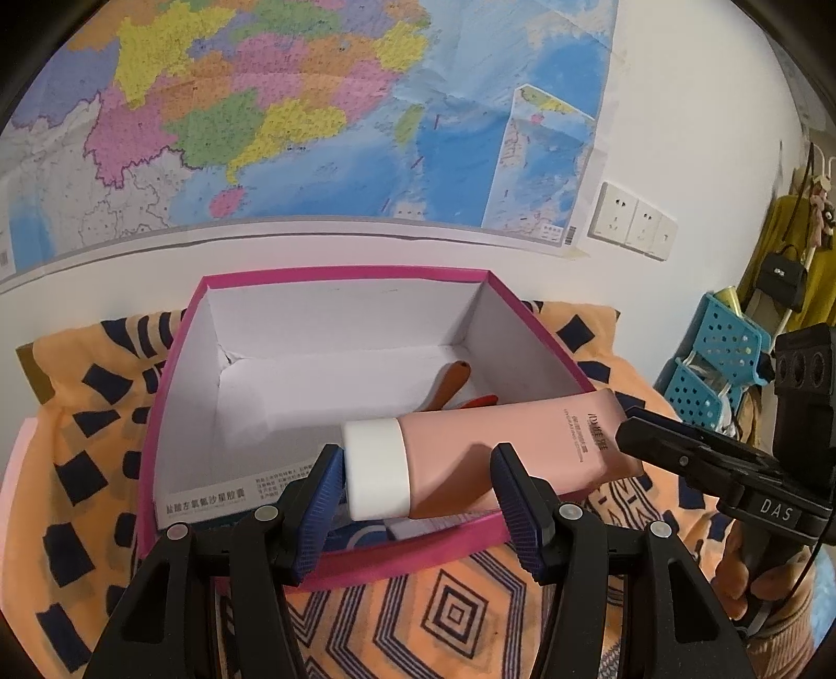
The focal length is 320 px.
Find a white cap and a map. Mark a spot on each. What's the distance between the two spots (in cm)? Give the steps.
White cap: at (372, 444), depth ≈ 11.7 cm
Map: at (405, 133), depth ≈ 24.9 cm
Gap in the image plane ≈ 25.3 cm
Depth gap = 24.9 - 11.7 = 13.2 cm
Distance = sqrt(gap in the image plane^2 + depth gap^2) = sqrt(25.3^2 + 13.2^2) = 28.5 cm
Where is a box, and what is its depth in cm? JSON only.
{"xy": [277, 356], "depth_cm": 32.0}
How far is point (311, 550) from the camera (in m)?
0.074
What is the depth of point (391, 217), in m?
0.305
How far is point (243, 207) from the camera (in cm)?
24.6
